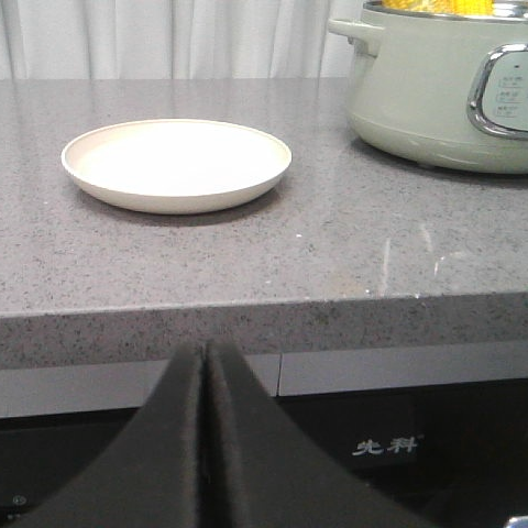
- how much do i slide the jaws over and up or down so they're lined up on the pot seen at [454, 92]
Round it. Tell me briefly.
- Jog 21 centimeters to the right and 2 centimeters up.
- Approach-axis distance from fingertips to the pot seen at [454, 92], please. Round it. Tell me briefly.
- The pot seen at [454, 92]: 36 centimeters.
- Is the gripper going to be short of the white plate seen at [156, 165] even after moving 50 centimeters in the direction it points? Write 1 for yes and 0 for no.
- 0
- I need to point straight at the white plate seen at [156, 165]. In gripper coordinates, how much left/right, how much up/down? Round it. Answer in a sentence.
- Move the gripper 3 centimeters to the left and 5 centimeters down.
